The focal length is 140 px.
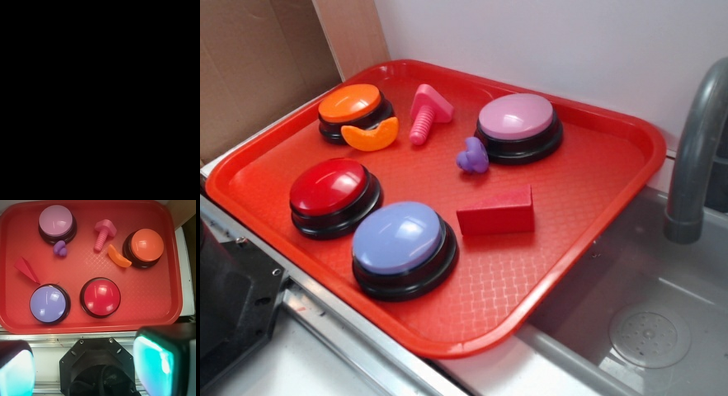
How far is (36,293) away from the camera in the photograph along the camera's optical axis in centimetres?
25.5

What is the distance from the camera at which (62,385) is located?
0.252 metres

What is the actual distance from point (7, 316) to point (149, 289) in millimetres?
322

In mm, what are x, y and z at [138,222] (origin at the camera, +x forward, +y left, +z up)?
(324, -98, 181)

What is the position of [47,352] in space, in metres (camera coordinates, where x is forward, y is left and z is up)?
(0.279, 0.108, -0.118)

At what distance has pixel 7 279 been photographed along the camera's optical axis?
0.917 feet

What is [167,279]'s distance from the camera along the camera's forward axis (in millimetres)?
322

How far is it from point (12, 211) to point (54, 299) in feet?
0.780

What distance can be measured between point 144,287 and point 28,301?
26.0cm

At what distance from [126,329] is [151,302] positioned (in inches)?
3.42

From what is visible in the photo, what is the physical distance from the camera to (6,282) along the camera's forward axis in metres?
0.278

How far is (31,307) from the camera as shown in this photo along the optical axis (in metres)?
0.255

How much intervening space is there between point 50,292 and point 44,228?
0.446 ft

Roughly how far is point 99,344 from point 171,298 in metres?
0.196

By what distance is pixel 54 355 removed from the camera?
0.920ft

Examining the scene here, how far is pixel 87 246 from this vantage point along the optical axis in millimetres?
305

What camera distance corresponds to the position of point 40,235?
29.0cm

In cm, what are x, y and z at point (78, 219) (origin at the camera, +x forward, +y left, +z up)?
(30.8, 4.4, 18.3)
